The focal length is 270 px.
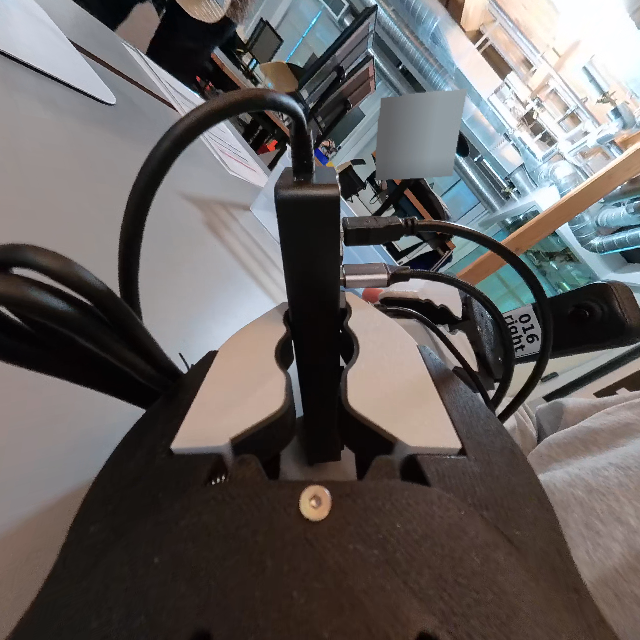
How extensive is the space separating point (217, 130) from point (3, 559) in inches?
26.19

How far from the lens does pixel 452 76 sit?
3.93 m

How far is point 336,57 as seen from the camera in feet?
2.94

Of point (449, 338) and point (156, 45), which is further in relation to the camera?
point (156, 45)

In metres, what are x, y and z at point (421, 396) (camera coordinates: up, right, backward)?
(-0.022, 0.029, -0.076)

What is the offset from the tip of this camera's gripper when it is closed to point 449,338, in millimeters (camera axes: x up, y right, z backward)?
(-20, 85, -28)

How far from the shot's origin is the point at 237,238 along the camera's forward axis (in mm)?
312

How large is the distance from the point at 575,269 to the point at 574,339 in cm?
558.0

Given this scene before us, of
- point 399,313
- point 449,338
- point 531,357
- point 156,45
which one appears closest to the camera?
point 399,313

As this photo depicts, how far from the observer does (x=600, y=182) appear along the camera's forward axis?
2.19 m

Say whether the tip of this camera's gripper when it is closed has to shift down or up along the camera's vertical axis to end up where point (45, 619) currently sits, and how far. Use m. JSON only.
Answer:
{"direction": "down", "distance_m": 0.054}

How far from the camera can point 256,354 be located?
9.2 cm

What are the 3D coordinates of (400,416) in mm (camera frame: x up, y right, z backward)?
(-26, 21, -71)

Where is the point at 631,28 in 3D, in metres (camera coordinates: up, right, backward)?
(1.768, 1.888, -1.629)

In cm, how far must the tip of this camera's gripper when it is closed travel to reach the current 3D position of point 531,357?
19.1

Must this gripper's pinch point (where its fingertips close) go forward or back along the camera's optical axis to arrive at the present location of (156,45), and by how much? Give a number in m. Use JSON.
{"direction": "forward", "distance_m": 1.026}

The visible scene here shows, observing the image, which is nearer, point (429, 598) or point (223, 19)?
point (429, 598)

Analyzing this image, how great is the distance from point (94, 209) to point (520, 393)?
1.003 ft

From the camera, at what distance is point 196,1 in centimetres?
26.0

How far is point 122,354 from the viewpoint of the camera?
0.214 feet

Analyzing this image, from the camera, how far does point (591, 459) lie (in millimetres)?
239

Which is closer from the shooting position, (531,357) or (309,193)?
(309,193)

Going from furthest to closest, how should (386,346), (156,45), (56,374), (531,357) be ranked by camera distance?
(156,45)
(531,357)
(386,346)
(56,374)

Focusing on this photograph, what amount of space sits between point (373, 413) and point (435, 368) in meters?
0.03

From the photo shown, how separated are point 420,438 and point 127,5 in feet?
6.12

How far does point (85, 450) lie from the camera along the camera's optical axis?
10.1 cm

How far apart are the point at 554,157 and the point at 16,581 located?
16.732ft
